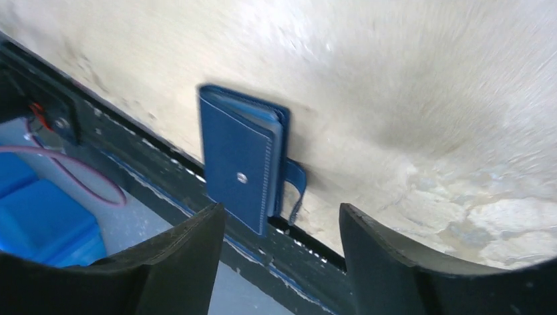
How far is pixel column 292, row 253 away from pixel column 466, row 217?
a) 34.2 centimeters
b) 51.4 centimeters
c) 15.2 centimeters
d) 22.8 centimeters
c)
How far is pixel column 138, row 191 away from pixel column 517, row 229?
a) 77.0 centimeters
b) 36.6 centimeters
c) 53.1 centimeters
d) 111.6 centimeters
b)
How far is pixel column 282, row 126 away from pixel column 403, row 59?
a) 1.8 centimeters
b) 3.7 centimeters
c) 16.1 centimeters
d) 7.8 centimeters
d)
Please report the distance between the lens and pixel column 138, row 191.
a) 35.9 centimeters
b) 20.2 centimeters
a)
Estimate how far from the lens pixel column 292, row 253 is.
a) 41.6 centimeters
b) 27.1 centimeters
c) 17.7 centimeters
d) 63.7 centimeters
b)
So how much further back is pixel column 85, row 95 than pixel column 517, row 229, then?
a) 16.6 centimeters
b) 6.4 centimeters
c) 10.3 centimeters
a)
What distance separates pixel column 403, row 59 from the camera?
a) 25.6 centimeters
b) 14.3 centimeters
b)
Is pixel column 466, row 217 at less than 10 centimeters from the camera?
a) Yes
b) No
b)
